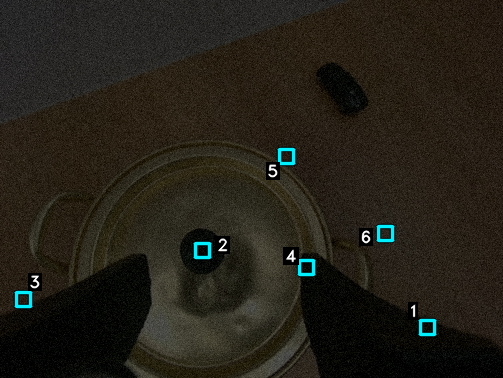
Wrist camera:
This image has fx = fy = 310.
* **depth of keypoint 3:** 25.3 centimetres
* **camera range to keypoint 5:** 31.1 centimetres
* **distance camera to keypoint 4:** 11.6 centimetres
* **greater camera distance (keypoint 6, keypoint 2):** Keypoint 6
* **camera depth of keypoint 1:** 6.4 centimetres
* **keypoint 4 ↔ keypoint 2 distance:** 7.9 centimetres
